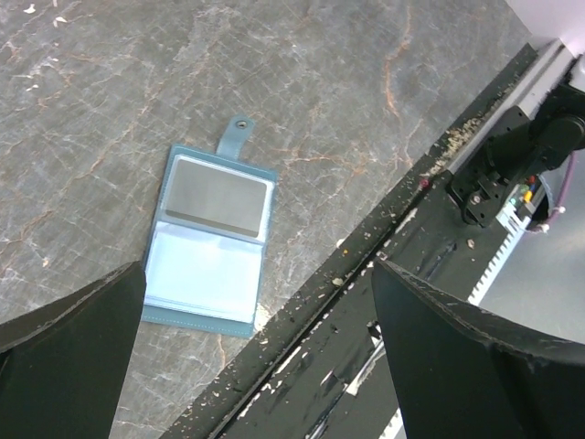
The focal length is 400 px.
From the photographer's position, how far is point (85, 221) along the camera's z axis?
31.0cm

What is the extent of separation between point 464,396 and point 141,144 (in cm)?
32.8

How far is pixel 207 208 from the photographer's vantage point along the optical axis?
1.131ft

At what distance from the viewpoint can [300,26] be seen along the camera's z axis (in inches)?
17.90

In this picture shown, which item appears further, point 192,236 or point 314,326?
point 314,326

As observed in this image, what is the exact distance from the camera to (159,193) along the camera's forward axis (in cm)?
34.1

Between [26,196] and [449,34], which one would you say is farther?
[449,34]

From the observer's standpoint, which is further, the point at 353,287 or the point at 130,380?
the point at 353,287

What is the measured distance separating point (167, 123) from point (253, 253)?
0.476 ft

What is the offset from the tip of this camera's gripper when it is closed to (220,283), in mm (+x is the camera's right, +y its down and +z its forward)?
(-48, 35, 185)

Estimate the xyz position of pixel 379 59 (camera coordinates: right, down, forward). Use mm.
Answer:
(106, -196, 494)

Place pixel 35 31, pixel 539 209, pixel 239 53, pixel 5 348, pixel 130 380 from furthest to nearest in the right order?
pixel 539 209 > pixel 239 53 > pixel 35 31 > pixel 130 380 > pixel 5 348

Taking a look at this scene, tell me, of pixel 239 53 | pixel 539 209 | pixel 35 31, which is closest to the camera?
pixel 35 31

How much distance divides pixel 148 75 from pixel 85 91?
0.059 m

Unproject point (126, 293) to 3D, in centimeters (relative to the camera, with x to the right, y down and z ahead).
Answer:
(-5.4, 2.4, 12.4)

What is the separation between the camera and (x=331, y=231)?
404mm

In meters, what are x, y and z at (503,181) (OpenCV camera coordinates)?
(0.257, -0.047, 0.505)

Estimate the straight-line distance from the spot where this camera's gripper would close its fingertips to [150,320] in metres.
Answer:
0.199

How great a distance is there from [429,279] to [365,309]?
87 mm

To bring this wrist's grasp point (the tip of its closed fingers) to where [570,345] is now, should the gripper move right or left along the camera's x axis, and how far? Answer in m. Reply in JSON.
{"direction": "right", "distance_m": 0.066}

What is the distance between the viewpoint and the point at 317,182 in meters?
0.412

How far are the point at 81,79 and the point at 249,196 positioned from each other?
18.2 cm

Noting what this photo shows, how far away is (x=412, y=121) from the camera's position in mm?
490

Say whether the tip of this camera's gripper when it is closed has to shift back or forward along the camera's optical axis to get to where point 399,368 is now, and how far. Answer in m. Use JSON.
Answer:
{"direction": "back", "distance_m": 0.026}

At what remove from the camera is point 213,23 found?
40.7cm

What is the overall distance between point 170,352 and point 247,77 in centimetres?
27.7

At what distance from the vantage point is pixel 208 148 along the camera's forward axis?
0.371m
